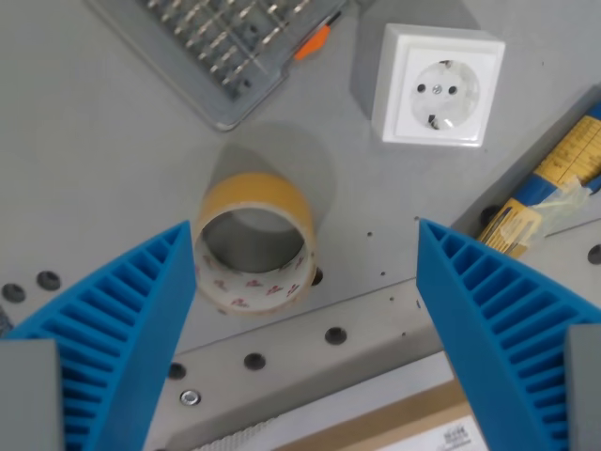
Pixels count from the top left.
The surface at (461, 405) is 6.1 cm above the table.
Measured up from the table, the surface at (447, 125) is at 4.6 cm.
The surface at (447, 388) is 4.2 cm above the table.
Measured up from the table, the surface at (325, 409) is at 1.8 cm.
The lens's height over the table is 37.4 cm.
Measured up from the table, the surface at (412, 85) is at 4.9 cm.
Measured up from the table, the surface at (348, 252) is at 0.0 cm.
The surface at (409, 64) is 4.9 cm above the table.
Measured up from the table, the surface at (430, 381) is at 3.0 cm.
